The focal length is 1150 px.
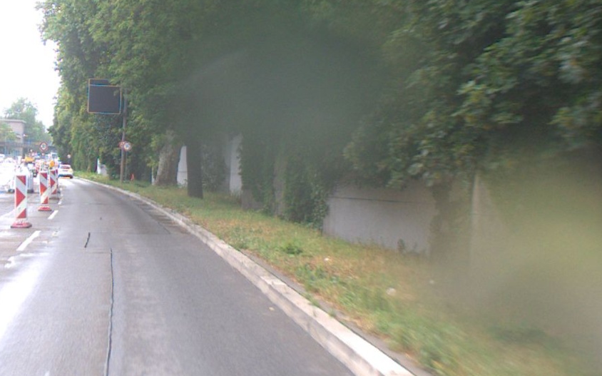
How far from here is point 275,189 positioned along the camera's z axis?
35696 mm

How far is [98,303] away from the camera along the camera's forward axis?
42.0 ft

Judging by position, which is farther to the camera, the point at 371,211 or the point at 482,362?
the point at 371,211

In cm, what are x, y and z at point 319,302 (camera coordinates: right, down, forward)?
(19, 111, 1193)

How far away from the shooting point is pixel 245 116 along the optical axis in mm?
37810

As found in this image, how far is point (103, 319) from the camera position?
11.5m

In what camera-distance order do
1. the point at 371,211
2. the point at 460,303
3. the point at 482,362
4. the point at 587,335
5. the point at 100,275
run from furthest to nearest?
the point at 371,211 → the point at 100,275 → the point at 460,303 → the point at 587,335 → the point at 482,362

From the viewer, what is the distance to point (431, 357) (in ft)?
27.8

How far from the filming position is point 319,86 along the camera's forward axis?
22102 millimetres

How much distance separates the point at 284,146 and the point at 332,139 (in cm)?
964

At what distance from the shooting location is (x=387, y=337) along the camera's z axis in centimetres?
1001

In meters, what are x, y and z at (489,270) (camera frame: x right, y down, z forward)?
(2.82, 1.18, 17.88)

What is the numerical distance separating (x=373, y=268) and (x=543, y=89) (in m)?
5.37

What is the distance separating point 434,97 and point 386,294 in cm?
260

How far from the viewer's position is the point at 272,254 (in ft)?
58.7

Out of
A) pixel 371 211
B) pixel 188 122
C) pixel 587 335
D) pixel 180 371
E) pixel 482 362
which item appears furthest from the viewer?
pixel 188 122

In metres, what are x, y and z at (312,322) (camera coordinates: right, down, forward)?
(0.11, 1.25, 11.36)

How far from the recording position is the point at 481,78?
1293 centimetres

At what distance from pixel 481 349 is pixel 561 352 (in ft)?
2.67

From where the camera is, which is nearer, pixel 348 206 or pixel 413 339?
pixel 413 339

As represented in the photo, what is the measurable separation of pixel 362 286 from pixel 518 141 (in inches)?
93.8

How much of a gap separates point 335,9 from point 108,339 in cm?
785

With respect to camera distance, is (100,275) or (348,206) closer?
(100,275)
